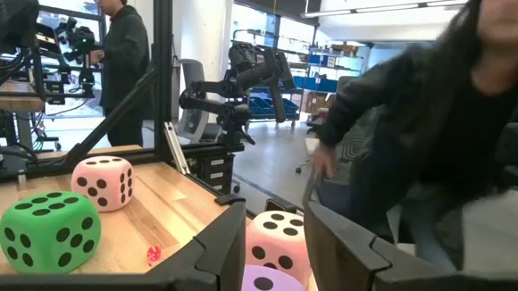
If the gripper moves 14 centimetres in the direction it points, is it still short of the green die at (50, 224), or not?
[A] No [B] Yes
[B] Yes

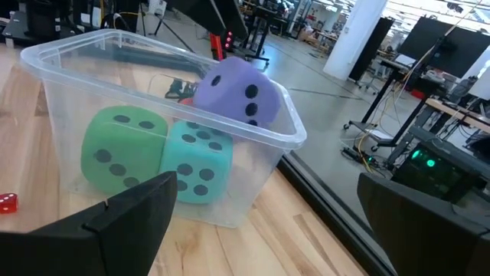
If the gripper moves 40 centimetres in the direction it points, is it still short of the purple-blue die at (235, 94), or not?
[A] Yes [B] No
[B] No

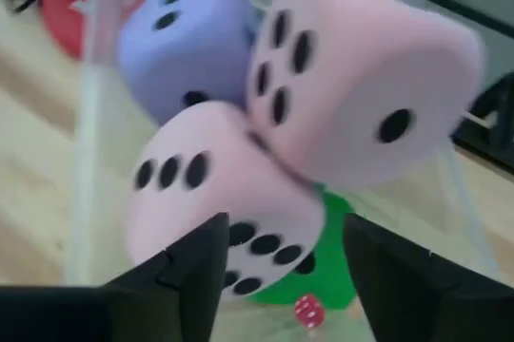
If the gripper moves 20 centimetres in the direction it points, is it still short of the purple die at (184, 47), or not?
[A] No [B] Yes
[A] No

